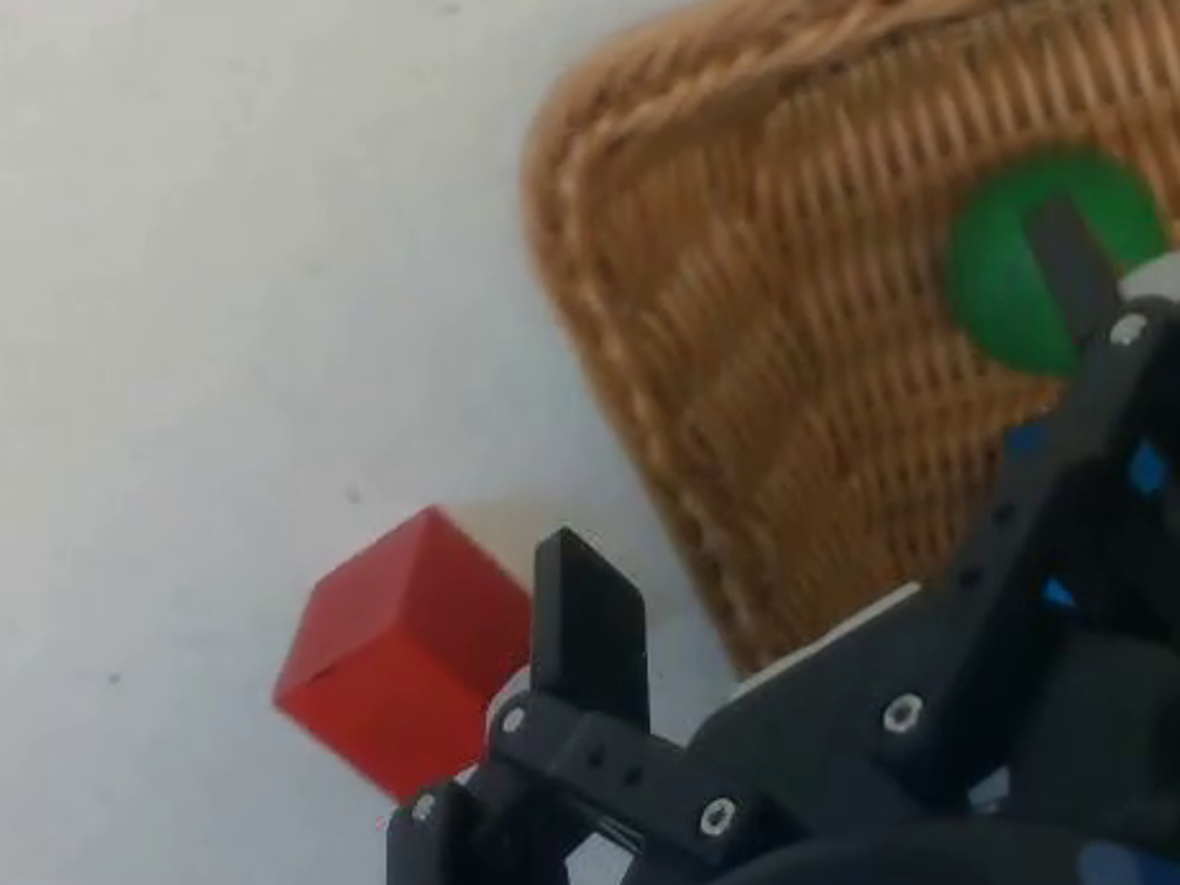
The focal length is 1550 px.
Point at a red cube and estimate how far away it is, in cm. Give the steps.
Location: (395, 648)
Edge pixels: (334, 750), (491, 548)
Span in the image = √((491 - 334)² + (750 - 548)²) = 256 px
True span ≈ 7.0 cm
Depth = focal length · true span / span in the image = 1550 · 7.0 / 256 = 42.4 cm
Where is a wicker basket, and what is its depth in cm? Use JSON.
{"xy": [743, 285], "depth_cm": 34.1}
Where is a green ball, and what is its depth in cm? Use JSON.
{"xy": [986, 259], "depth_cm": 32.0}
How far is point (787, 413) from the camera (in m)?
0.356
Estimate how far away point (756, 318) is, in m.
0.347
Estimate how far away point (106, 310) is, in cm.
39.1
